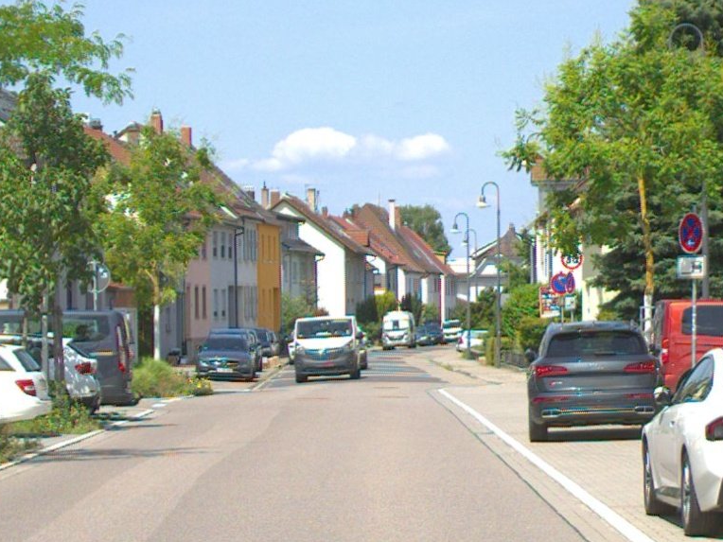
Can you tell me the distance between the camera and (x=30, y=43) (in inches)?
1489

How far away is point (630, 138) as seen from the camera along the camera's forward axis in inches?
1874

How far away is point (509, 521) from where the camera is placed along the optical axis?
1018 inches

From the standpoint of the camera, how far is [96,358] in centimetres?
5579

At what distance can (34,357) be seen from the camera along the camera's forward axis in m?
48.7

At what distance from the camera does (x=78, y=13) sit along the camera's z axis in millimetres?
39805

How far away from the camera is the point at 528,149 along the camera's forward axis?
164 feet

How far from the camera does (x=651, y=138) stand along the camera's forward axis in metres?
48.1
